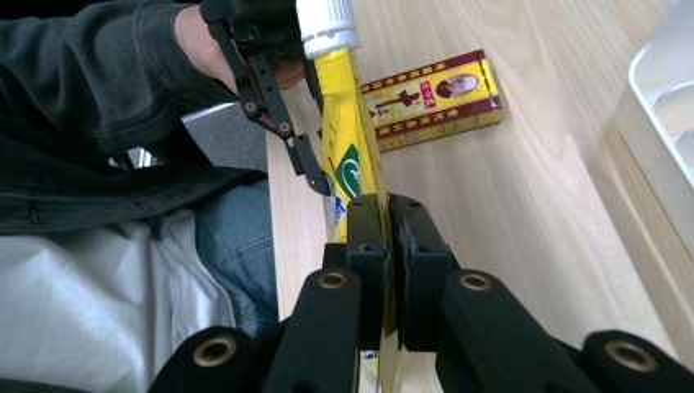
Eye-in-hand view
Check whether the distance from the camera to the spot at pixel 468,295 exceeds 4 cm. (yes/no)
yes
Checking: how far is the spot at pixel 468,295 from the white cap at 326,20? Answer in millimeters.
Estimated: 85 mm.
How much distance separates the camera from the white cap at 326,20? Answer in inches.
I'd estimate 4.1 in.
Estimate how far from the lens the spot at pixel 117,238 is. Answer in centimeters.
37.4 cm from the camera.
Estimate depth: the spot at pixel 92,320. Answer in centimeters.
Close to 30.4 cm.
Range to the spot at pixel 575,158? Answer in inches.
Its depth is about 10.0 in.
